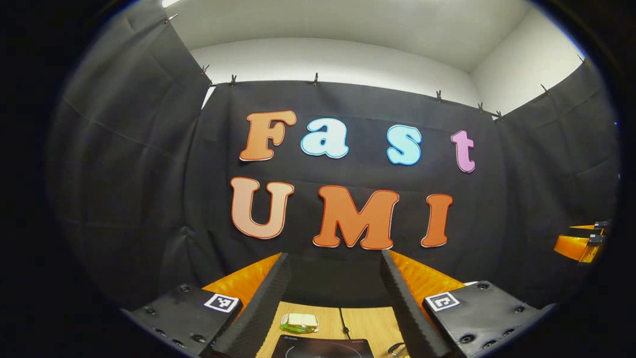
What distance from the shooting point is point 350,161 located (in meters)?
0.82

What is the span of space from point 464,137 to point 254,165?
1.09m

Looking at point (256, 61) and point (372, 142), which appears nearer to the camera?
point (372, 142)

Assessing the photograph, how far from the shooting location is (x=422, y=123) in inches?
32.74

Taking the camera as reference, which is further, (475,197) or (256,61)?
(256,61)

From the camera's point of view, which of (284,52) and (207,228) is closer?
(207,228)

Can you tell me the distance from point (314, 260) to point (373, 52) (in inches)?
92.54

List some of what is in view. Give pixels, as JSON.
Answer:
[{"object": "green-and-white packet", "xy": [299, 323]}, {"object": "wooden table", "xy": [367, 323]}]

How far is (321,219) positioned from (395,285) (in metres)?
0.71

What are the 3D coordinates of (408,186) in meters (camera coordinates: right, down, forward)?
(0.403, 0.043, 0.779)

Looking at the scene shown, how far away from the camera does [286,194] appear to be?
812mm

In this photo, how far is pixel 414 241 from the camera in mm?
752

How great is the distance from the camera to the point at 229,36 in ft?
5.82

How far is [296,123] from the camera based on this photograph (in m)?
0.89

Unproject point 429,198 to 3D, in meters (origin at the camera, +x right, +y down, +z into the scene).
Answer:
(0.505, 0.111, 0.757)

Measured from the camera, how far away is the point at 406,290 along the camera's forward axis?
0.08 metres

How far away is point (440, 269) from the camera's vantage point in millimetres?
687

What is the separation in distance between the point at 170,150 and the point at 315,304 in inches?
42.89
